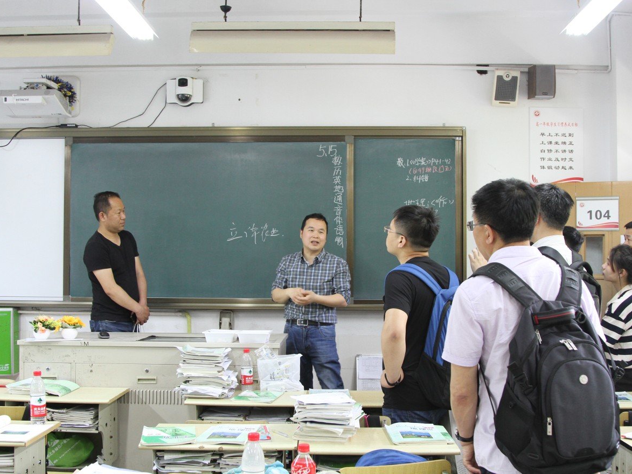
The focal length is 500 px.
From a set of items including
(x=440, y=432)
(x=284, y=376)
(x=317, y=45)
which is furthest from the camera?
(x=317, y=45)

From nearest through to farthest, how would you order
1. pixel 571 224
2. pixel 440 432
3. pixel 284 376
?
pixel 440 432
pixel 284 376
pixel 571 224

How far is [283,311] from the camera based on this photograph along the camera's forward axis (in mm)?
4146

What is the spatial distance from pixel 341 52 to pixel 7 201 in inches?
123

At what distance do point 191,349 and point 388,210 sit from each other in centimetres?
205

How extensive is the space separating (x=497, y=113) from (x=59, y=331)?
3.65 meters

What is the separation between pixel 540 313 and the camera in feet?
4.25

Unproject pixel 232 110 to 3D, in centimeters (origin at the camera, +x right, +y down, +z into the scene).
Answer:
(-70, -107, 423)

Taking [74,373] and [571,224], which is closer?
[74,373]

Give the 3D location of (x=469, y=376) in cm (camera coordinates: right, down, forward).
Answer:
(44, 40, 144)

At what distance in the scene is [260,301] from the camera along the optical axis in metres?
4.14

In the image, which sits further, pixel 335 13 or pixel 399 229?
pixel 335 13

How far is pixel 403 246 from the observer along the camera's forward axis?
225cm

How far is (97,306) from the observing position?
11.7 feet

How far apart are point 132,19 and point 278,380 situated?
2474 millimetres

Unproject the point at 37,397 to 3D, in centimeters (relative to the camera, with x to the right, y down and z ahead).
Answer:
(-137, 79, 248)

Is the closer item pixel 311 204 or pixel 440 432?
pixel 440 432

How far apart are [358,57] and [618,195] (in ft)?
7.71

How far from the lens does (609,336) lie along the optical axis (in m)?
2.91

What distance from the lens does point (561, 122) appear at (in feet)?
13.6

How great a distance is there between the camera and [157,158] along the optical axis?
4.23 metres

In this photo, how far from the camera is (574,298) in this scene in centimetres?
137

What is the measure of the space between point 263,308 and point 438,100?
7.38 ft
